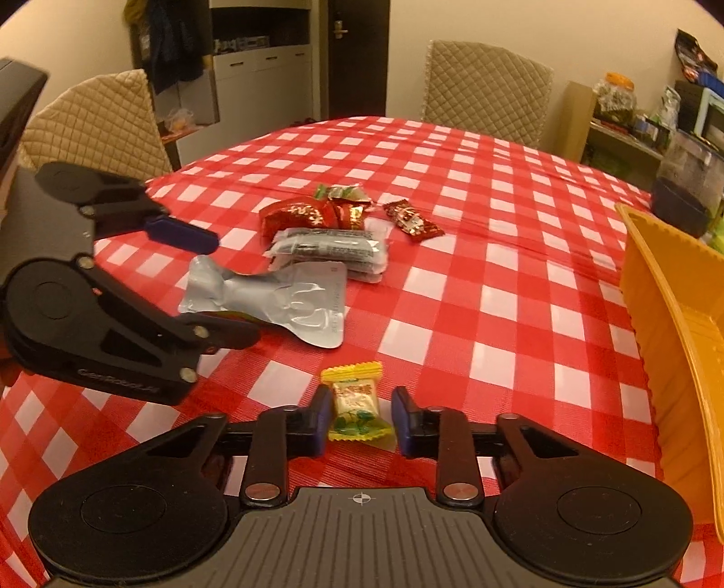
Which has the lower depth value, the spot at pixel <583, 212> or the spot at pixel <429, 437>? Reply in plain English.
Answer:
Between the spot at pixel <583, 212> and the spot at pixel <429, 437>, the one closer to the camera is the spot at pixel <429, 437>.
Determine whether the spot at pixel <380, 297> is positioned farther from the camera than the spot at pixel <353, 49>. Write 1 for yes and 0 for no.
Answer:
0
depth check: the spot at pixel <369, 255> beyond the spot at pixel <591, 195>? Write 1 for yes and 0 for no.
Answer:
0
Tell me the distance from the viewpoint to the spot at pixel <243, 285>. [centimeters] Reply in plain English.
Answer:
Measured from the camera, the spot at pixel <243, 285> is 19.7 cm away.
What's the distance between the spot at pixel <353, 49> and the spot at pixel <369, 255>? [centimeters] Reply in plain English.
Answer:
The estimated distance from the spot at pixel <369, 255> to the spot at pixel <353, 49> is 312.9 cm.
